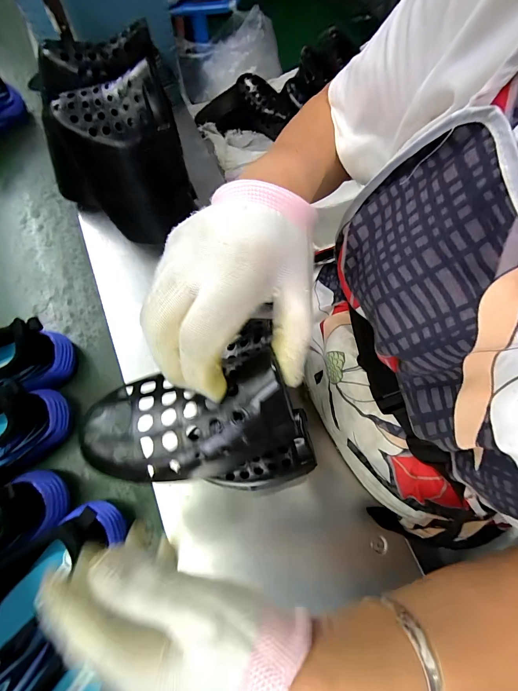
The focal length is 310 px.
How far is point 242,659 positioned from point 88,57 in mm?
502

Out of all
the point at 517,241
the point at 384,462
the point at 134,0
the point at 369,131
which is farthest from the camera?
the point at 134,0

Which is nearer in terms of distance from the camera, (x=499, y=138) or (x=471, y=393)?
(x=499, y=138)

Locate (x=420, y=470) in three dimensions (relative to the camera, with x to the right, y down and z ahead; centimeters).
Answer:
(14.3, 11.1, 27.9)

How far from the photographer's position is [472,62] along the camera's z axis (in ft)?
0.52

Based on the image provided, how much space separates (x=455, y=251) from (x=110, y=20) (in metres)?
0.64

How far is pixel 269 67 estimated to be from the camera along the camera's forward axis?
1050mm

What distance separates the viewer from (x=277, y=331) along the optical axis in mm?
176

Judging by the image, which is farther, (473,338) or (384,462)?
(384,462)

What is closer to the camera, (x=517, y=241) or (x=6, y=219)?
(x=517, y=241)

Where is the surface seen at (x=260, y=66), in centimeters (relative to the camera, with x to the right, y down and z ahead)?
(0.6, -92.0, 104.1)

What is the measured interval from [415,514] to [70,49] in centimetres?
58.6

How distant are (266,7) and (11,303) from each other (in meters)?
2.58

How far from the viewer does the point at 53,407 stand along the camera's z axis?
14.36 inches

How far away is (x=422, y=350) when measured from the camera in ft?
0.60

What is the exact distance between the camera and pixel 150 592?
14.7cm

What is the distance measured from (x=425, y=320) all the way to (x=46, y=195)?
0.61m

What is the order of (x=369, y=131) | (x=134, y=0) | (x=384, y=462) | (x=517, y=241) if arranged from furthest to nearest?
(x=134, y=0) > (x=384, y=462) > (x=369, y=131) > (x=517, y=241)

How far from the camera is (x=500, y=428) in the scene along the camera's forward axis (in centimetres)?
16.1

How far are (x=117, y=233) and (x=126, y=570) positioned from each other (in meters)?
0.45

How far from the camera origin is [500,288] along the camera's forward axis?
15.0 centimetres

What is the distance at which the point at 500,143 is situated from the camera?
0.471 ft

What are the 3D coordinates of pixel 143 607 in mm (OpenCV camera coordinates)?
(-53, 121, 145)
